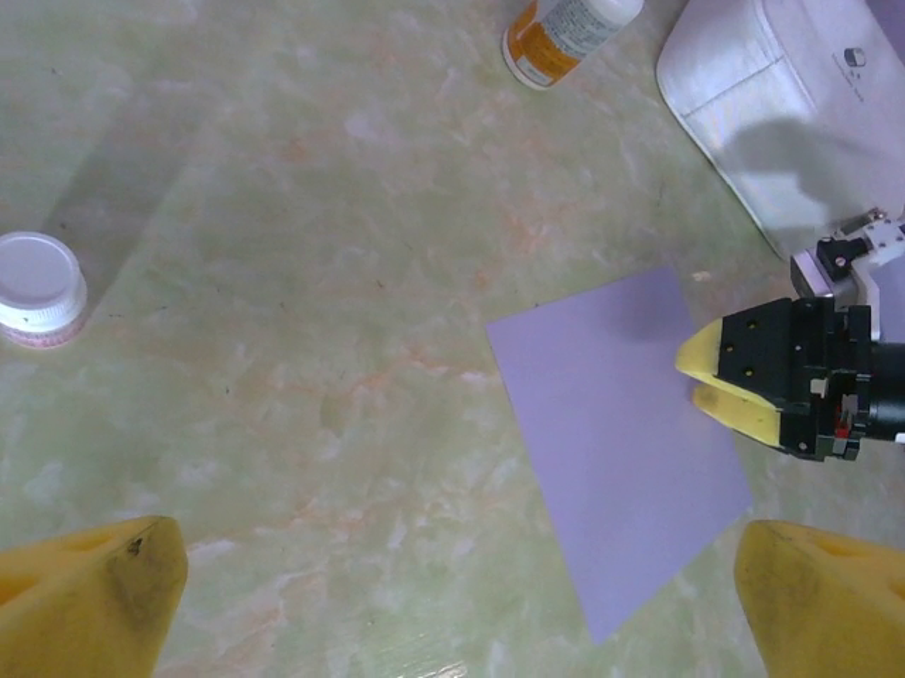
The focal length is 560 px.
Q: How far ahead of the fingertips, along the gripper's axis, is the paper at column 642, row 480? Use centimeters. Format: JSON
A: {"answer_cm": 20.9}
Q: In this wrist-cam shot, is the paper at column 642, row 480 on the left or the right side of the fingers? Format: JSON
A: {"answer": "right"}
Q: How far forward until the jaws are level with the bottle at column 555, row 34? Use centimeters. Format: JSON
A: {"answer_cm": 32.8}
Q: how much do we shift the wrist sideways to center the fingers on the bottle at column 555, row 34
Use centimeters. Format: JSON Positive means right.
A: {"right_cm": 5.7}
